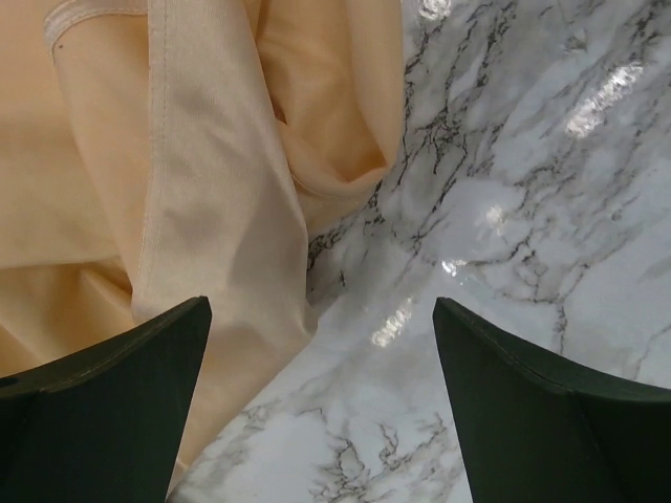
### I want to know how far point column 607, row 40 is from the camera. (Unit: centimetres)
Around 14.6cm.

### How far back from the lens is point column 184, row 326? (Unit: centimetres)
Maybe 12.5cm.

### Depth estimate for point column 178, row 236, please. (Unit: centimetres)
I'd estimate 16.3cm.

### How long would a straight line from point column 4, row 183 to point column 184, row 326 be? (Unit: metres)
0.117m or so.

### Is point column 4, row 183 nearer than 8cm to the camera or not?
no

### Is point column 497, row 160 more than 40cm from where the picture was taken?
no

